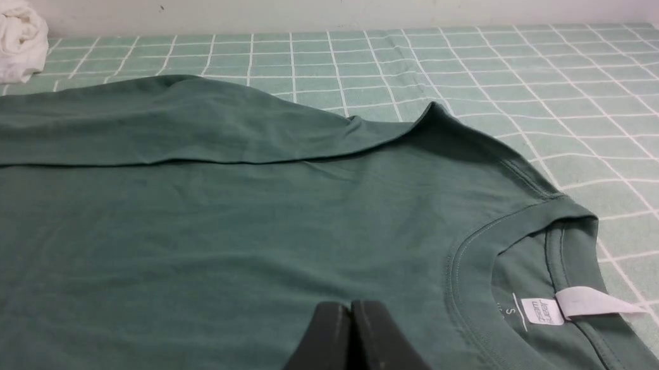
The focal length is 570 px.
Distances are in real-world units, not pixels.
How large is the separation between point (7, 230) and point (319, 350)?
360mm

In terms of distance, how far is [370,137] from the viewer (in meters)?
0.49

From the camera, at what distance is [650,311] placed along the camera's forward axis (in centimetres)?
31.9

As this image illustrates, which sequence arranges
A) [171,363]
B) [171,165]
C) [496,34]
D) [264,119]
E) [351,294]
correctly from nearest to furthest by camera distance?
[171,363] < [351,294] < [171,165] < [264,119] < [496,34]

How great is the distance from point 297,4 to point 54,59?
29.5 centimetres

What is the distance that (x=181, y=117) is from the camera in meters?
0.52

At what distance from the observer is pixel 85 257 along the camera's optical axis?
36.2 centimetres

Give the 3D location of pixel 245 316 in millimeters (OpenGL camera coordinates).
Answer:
(-47, -73, -319)

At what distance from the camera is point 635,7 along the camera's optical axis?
756 millimetres

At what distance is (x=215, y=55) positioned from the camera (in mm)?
673

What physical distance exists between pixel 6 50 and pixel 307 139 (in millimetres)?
393

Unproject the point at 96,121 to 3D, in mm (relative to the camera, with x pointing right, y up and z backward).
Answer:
(-194, 53, -481)

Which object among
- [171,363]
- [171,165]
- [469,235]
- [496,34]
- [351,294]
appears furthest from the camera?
[496,34]

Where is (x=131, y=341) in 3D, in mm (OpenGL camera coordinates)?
(-105, -83, -304)

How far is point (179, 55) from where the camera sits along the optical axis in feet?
2.21

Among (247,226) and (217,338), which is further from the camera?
(247,226)

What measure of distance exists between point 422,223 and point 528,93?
259 mm

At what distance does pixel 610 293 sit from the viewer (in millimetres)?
331

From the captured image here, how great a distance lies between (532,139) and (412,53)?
23.3 centimetres

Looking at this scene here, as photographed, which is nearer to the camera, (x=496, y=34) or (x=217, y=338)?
(x=217, y=338)

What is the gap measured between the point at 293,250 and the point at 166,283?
3.14 inches

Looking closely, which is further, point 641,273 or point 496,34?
point 496,34

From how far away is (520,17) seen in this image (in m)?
0.76
